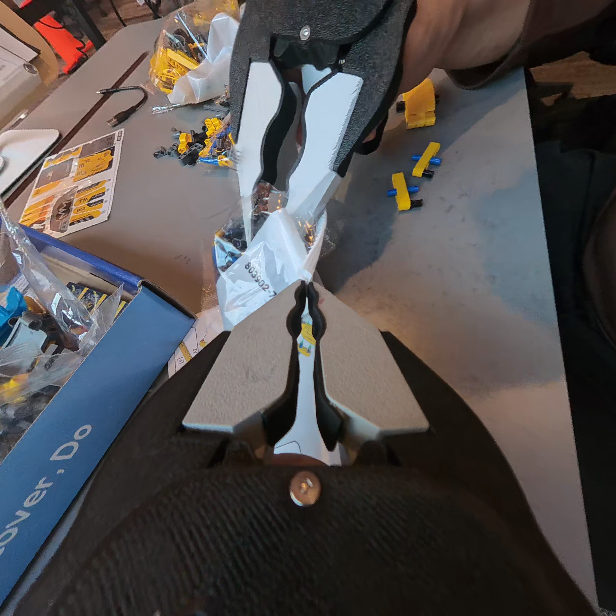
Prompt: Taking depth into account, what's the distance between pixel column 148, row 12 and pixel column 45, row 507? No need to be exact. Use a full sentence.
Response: The estimated distance from pixel column 45, row 507 to pixel column 148, row 12 is 180 inches.

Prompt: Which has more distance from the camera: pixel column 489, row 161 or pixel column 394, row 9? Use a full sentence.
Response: Of pixel column 394, row 9 and pixel column 489, row 161, the one farther from the camera is pixel column 489, row 161.

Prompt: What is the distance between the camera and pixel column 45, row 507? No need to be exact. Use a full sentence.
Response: Along the camera's viewing axis, pixel column 45, row 507 is 6 inches out.

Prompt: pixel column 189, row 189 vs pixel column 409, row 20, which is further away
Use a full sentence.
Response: Comparing pixel column 189, row 189 with pixel column 409, row 20, the object at greater depth is pixel column 189, row 189.

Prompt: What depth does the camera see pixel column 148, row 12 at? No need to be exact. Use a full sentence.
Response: Pixel column 148, row 12 has a depth from the camera of 111 inches.

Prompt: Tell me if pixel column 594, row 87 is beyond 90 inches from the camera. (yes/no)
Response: no

